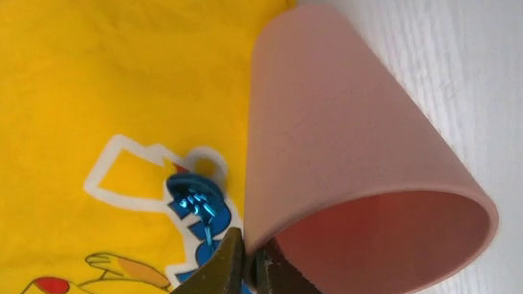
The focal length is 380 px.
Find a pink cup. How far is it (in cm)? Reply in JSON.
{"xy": [336, 133], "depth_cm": 12.1}
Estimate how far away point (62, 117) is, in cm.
26.7
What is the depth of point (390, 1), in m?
0.20
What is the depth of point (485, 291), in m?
0.29
